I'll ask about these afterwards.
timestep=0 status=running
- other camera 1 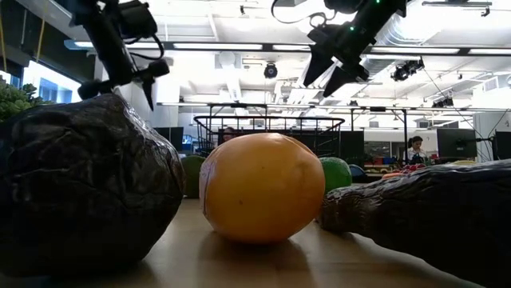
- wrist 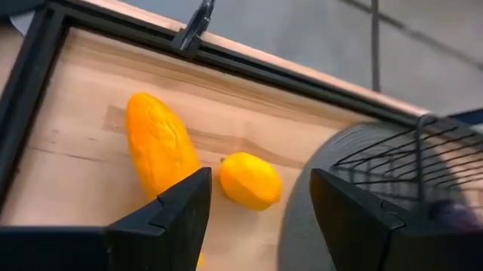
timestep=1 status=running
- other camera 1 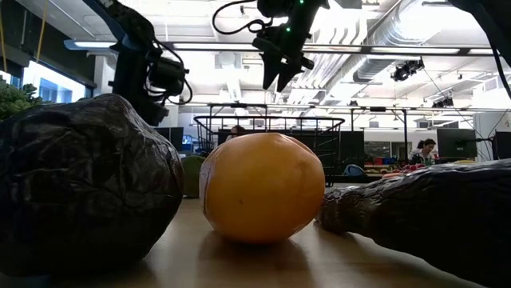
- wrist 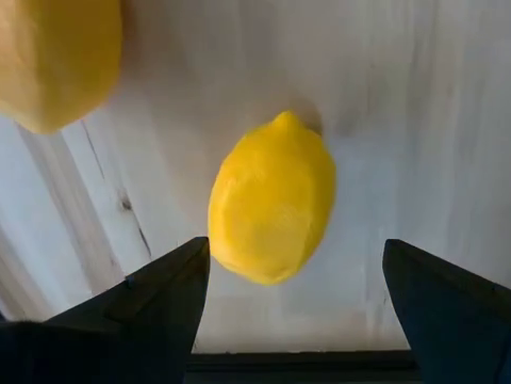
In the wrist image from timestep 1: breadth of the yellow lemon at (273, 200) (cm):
4
